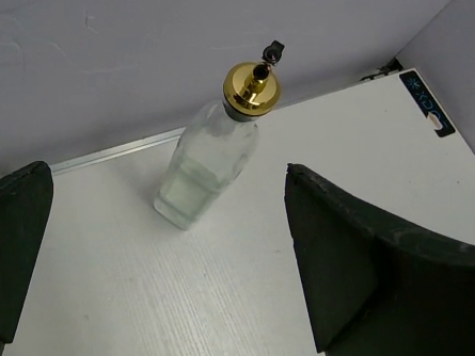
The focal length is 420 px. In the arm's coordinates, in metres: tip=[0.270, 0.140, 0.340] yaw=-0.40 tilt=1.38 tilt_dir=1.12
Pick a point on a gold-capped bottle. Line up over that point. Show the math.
Gold-capped bottle: at (217, 144)
Spot straight below the gripper: (105, 285)
Offset right in the image ≈ 0.059 m
Offset up in the image ≈ 0.074 m
Image right, in the arm's axes = (cos(yaw), sin(yaw)) = (cos(-0.40), sin(-0.40)) = (0.921, -0.389)
Image up, in the arm's axes = (-sin(yaw), cos(yaw)) = (0.389, 0.921)
Move = offset right × image right + offset up × image up = 0.059 × (0.921, -0.389) + 0.074 × (0.389, 0.921) = (0.083, 0.045) m
Goal = tip + move = (0.270, 0.140) + (0.083, 0.045) = (0.353, 0.185) m
Length of the move = √(0.083² + 0.045²) = 0.094 m
Lined up already (within 0.02 m)? 0.094 ≥ 0.02, so no
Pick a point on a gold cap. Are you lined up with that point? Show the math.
Gold cap: at (250, 85)
Spot straight below the gripper: (105, 285)
Offset right in the image ≈ 0.059 m
Offset up in the image ≈ 0.081 m
Image right, in the arm's axes = (cos(yaw), sin(yaw)) = (cos(-0.40), sin(-0.40)) = (0.921, -0.389)
Image up, in the arm's axes = (-sin(yaw), cos(yaw)) = (0.389, 0.921)
Move = offset right × image right + offset up × image up = 0.059 × (0.921, -0.389) + 0.081 × (0.389, 0.921) = (0.086, 0.052) m
Goal = tip + move = (0.270, 0.140) + (0.086, 0.052) = (0.356, 0.192) m
Length of the move = √(0.086² + 0.052²) = 0.100 m
Lined up (within 0.02 m)? 0.100 ≥ 0.02, so no
